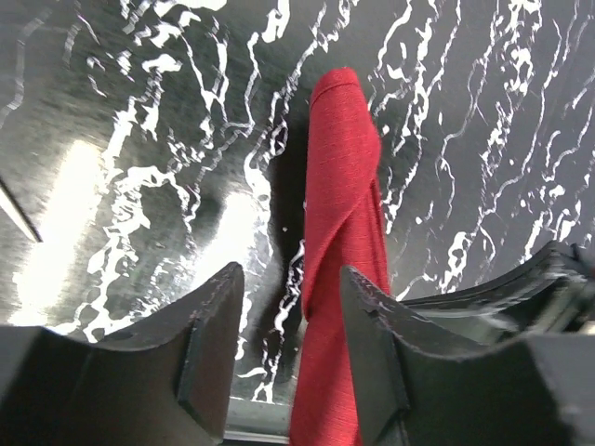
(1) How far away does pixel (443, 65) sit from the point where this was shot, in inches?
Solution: approximately 12.7 inches
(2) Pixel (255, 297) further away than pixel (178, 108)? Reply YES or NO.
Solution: YES
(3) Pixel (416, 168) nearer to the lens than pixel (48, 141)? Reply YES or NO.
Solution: NO
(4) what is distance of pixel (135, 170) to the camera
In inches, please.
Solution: approximately 9.8 inches
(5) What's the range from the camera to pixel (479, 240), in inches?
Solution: approximately 14.5 inches
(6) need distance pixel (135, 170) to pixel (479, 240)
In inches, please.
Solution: approximately 12.8 inches
